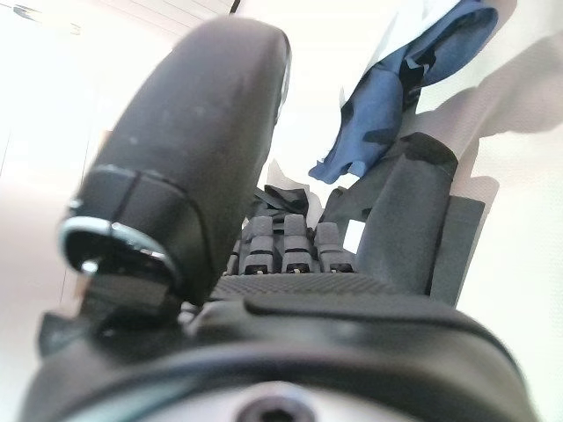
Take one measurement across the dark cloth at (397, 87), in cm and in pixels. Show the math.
Actual span ≈ 6.1 cm
Edge pixels: (374, 66), (413, 102)
Span in the image = √((413 − 374)² + (102 − 66)²) = 53 px
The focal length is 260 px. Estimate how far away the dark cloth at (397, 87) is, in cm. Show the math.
Distance = focal length × actual span ÷ span in the image = 260 × 6.1 ÷ 53 = 29.9 cm
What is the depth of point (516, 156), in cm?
23.6
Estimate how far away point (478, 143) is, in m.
0.251
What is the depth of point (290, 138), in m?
0.489
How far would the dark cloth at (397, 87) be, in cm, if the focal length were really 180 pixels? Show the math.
Distance = focal length × actual span ÷ span in the image = 180 × 6.1 ÷ 53 = 20.7 cm
